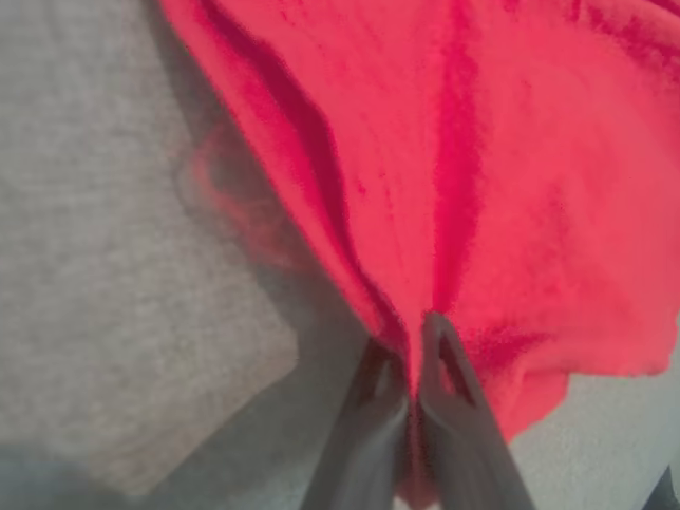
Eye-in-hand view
<question>In three-dimensional space, how far apart are point (35, 428) and point (186, 490), in inches?</question>
<answer>1.1</answer>
<question>In three-dimensional space, how far apart are point (99, 472) and point (281, 367), in inches?</question>
<answer>1.5</answer>
<question>In three-dimensional space, how far apart are point (116, 30) and point (220, 370), in inches?</question>
<answer>2.5</answer>
<question>If I'm looking through this camera, how far away is point (220, 370), in inches?</question>
<answer>4.1</answer>
<question>Tell which is farther away: point (281, 367) or point (35, 428).</question>
<answer>point (281, 367)</answer>
<question>Camera-to-point (315, 421) range, in inches?</question>
<answer>4.7</answer>
<question>How much distance separates the camera from point (116, 30), in inches?</question>
<answer>3.8</answer>
